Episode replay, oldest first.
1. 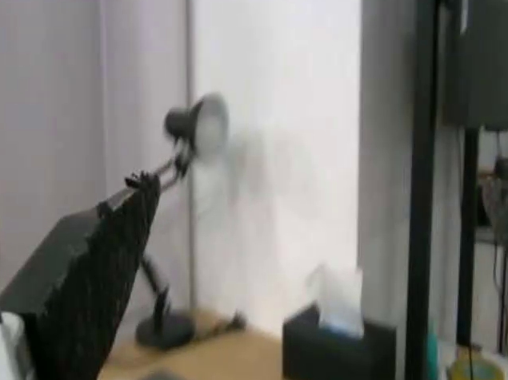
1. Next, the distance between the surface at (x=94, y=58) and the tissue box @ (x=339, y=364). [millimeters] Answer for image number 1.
roughly 1014 millimetres
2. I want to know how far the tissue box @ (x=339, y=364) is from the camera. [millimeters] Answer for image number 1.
roughly 734 millimetres
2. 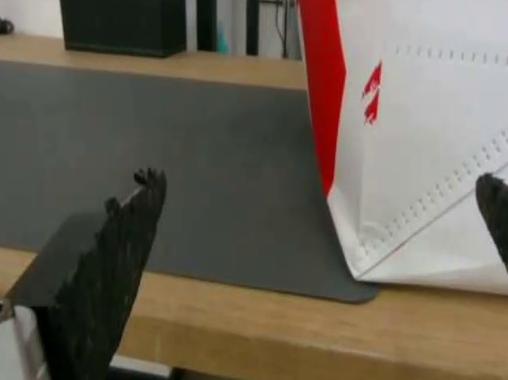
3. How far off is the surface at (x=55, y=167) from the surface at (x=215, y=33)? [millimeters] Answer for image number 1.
roughly 558 millimetres
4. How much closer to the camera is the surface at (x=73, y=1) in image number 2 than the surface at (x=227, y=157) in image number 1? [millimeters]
302 millimetres
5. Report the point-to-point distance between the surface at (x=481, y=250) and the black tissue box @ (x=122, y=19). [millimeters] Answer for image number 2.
roughly 725 millimetres
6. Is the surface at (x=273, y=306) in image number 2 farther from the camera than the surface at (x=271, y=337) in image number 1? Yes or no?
no
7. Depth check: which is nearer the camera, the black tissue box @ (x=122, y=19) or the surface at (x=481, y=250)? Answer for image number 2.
the surface at (x=481, y=250)
